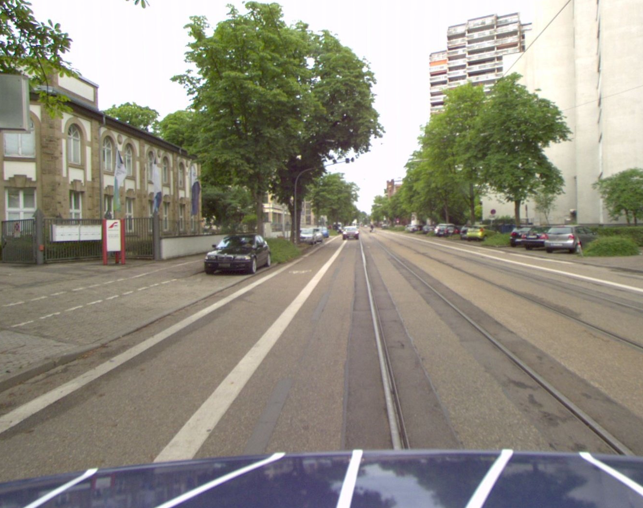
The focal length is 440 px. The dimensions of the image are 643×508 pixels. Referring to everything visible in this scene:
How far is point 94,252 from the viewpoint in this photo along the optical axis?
68.1ft

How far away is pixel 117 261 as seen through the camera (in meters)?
18.5

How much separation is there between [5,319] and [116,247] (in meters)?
9.37

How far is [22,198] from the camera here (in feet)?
72.4

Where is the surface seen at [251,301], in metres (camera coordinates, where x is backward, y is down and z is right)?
(-10.57, 1.09, -1.56)

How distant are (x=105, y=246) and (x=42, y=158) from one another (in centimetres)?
769

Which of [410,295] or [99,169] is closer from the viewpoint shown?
[410,295]

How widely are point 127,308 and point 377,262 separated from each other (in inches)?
439

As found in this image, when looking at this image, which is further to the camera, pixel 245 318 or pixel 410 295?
pixel 410 295

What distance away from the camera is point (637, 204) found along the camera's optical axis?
24672 mm

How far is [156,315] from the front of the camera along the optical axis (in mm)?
9426

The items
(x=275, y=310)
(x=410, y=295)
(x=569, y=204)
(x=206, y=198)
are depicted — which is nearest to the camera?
(x=275, y=310)

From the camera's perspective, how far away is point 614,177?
2644cm

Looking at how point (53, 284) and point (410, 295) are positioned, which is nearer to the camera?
point (410, 295)

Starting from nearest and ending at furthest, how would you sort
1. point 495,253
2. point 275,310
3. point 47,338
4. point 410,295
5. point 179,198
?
point 47,338
point 275,310
point 410,295
point 495,253
point 179,198

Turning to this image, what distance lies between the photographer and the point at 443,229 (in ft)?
163

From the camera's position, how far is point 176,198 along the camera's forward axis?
36374 millimetres

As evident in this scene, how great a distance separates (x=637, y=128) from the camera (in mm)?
27856

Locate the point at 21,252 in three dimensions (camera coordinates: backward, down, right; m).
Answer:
(-19.63, -0.14, -12.33)

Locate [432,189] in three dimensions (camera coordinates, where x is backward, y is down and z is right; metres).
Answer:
(-58.02, -8.74, 15.19)

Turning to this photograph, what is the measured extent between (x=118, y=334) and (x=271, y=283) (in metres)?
6.27

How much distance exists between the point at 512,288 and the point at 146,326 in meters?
8.13

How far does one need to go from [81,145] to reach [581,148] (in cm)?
3570
